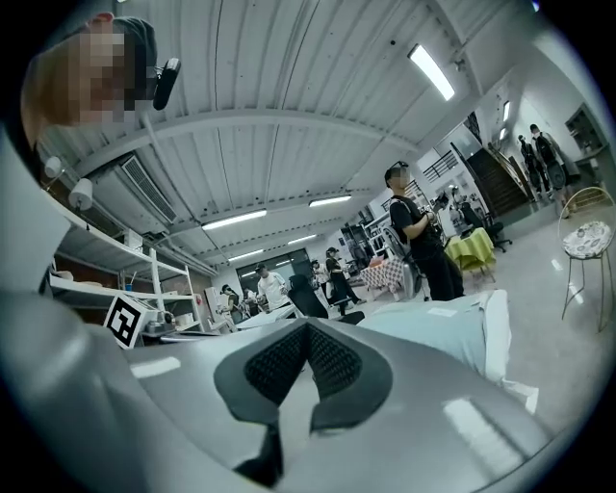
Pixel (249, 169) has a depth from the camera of 204 centimeters.
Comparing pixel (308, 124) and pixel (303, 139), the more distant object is pixel (303, 139).
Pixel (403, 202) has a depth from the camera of 111 centimeters.
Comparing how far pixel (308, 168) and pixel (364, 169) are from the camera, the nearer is pixel (308, 168).
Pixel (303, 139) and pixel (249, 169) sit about 95 centimeters from each other.
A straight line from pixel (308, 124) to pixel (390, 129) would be 164 centimeters long.
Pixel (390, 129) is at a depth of 194 centimeters.
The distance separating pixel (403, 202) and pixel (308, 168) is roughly 197 centimeters.
